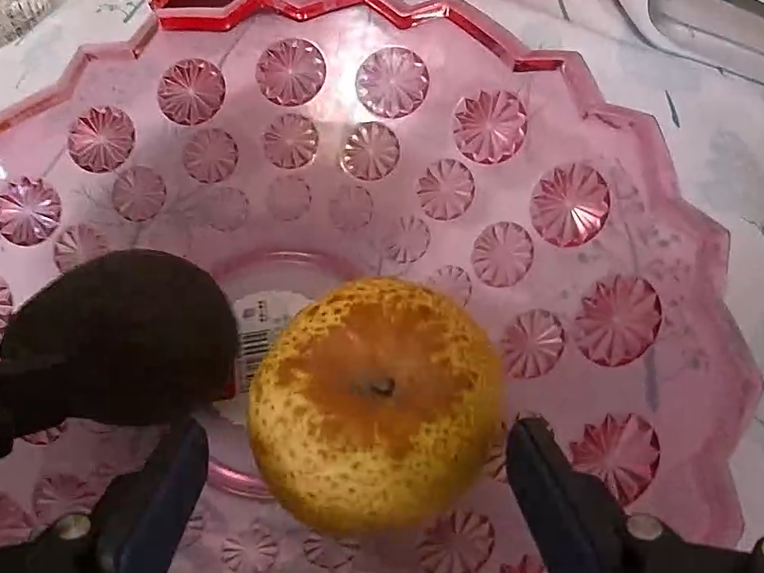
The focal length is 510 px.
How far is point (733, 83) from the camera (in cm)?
25.5
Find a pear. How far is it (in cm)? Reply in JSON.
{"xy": [375, 403], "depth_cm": 11.0}
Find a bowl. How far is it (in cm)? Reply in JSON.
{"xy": [643, 183], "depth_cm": 13.9}
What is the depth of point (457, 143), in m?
0.186
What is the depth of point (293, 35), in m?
0.191
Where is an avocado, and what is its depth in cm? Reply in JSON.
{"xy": [124, 338], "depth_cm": 13.3}
